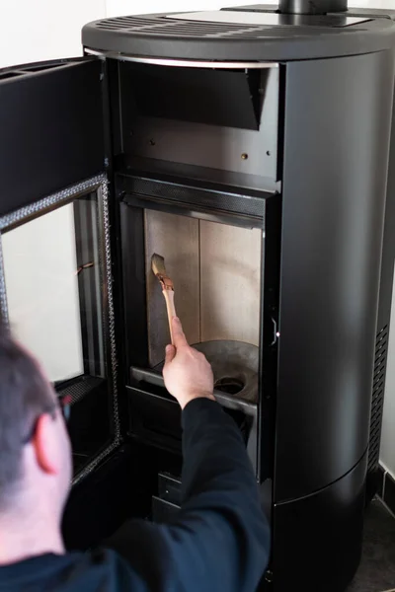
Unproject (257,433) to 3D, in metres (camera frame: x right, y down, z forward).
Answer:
(0.10, 0.22, 1.27)

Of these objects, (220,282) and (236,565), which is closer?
(236,565)

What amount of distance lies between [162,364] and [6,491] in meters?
0.74

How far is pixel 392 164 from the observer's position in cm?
133

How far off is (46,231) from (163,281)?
0.22m

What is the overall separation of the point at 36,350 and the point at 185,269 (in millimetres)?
308

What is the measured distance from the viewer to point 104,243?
4.29 feet

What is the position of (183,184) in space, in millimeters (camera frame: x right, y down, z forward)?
(-22, -173, 1209)

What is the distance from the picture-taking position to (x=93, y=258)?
1.33 metres

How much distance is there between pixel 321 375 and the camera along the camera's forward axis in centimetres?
125

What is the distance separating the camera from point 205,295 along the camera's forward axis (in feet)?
4.80

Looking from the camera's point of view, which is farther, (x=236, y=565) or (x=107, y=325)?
(x=107, y=325)

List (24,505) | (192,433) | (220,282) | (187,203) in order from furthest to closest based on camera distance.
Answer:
1. (220,282)
2. (187,203)
3. (192,433)
4. (24,505)

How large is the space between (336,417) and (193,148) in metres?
0.50

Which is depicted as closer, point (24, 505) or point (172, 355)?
point (24, 505)

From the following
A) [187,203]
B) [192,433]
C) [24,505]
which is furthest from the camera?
[187,203]

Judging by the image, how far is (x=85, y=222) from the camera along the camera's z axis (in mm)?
1315

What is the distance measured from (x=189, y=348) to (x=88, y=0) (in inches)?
34.9

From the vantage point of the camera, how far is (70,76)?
1.12m

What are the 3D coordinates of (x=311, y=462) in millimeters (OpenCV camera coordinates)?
(192, 280, 1317)

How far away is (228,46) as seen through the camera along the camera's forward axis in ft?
3.46

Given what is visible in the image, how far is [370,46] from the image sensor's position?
1.11 metres

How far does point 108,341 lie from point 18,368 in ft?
2.05
